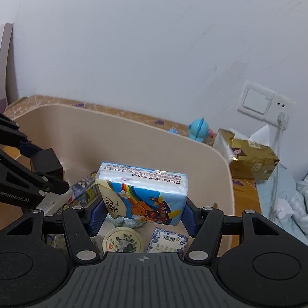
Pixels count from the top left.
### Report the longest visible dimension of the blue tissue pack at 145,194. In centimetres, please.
I'd guess 5.7 centimetres.

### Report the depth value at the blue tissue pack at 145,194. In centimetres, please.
The blue tissue pack at 145,194 sits about 11.6 centimetres away.

